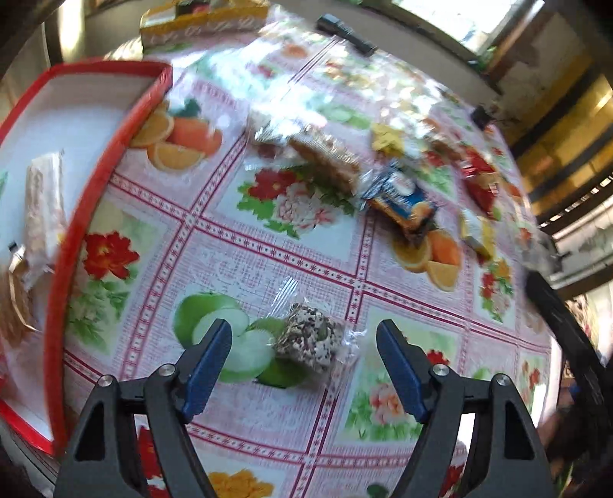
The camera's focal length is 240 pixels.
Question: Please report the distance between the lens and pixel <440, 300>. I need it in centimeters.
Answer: 17.2 cm

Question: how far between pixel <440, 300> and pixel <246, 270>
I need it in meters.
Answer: 0.154 m

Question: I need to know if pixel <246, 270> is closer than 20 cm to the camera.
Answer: Yes

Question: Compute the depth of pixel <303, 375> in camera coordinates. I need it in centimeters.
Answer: 12.6 cm

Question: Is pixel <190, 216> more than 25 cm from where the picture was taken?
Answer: No

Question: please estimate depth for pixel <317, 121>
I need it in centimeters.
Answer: 20.6 cm

